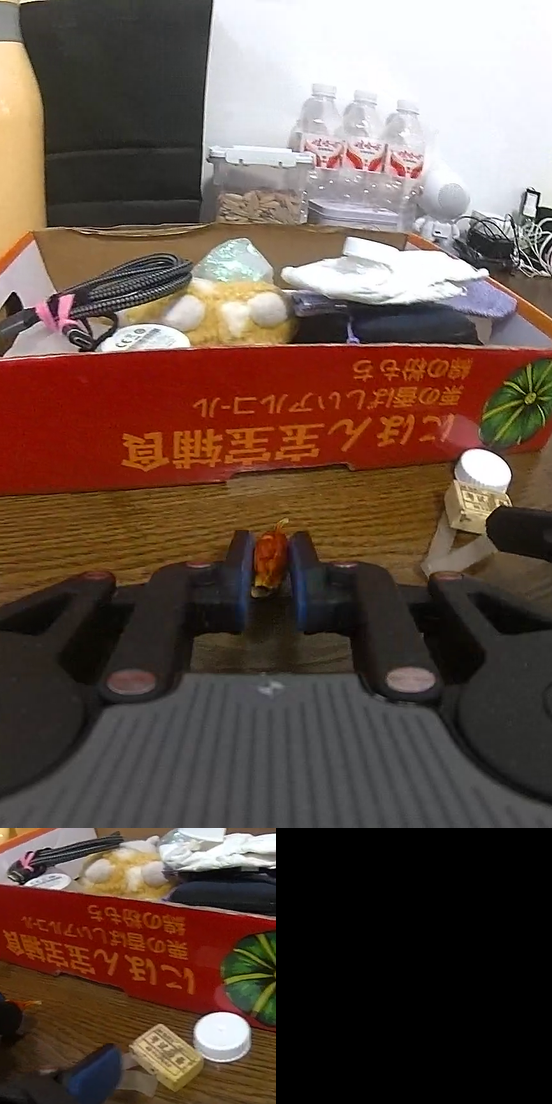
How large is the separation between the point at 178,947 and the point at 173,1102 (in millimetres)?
78

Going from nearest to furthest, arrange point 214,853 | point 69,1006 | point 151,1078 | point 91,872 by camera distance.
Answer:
point 151,1078
point 214,853
point 69,1006
point 91,872

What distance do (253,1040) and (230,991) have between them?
3.0 cm

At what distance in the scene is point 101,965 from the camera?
232 millimetres

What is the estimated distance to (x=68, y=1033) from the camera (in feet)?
0.713

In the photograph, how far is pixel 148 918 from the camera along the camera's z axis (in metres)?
0.191

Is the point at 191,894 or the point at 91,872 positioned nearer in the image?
the point at 191,894

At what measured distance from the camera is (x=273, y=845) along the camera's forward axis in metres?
0.198

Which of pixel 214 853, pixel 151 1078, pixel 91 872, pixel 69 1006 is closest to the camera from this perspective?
pixel 151 1078

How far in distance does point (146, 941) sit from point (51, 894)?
0.218 ft

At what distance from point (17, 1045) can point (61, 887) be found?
12.2 centimetres

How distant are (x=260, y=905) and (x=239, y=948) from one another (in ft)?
0.146

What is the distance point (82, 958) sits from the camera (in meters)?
0.238

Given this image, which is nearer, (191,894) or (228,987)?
(228,987)

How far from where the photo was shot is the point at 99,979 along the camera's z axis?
0.788 feet

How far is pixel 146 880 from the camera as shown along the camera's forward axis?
292mm

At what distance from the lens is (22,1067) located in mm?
200

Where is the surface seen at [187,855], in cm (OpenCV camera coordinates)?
(2.8, -6.6, 21.7)

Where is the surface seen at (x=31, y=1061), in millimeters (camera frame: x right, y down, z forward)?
(-62, 53, 202)

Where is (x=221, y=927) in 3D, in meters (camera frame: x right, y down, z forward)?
(0.038, -0.018, 0.171)

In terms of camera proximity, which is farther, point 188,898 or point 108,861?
point 108,861

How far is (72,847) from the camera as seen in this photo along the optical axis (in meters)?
0.295

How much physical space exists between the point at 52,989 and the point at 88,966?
3.6 cm
